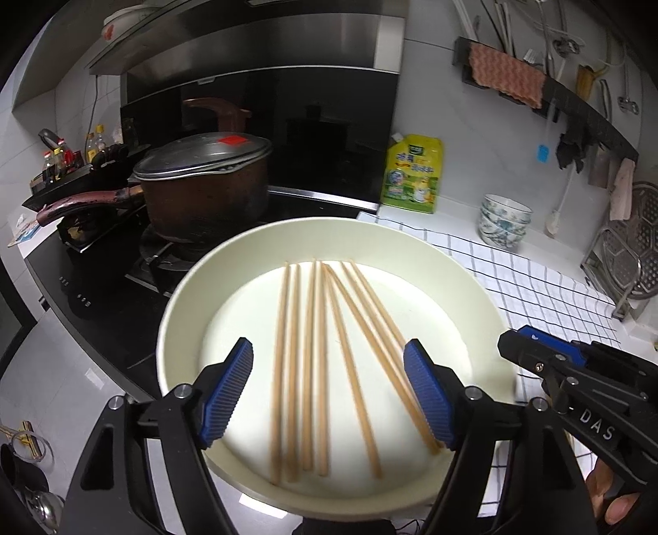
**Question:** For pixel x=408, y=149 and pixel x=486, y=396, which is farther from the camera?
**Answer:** It would be pixel x=408, y=149.

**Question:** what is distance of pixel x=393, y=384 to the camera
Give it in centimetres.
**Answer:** 19.8 cm or so.

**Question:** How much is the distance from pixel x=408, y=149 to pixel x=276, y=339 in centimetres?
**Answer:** Around 48.9 cm.

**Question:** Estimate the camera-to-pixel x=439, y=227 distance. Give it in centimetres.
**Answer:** Roughly 49.7 cm.

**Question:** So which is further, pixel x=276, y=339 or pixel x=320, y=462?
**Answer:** The farther one is pixel x=276, y=339.

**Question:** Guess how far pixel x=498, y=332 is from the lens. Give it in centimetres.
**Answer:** 18.8 cm or so.

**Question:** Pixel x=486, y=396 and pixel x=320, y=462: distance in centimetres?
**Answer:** roughly 13.2 cm

